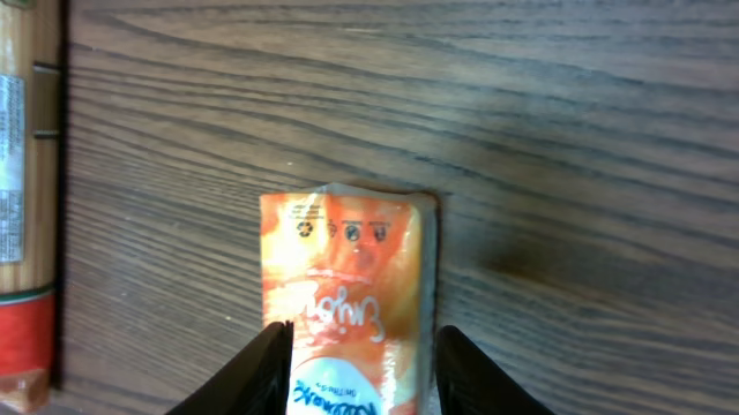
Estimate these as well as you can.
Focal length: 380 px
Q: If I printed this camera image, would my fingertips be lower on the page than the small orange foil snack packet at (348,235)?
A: Yes.
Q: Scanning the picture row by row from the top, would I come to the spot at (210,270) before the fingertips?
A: Yes.
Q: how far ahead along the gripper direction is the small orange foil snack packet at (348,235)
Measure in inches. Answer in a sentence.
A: Along the gripper's pointing direction, the small orange foil snack packet at (348,235) lies ahead of the fingertips by 0.8 in.
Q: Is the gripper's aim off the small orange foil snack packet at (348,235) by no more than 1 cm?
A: No.
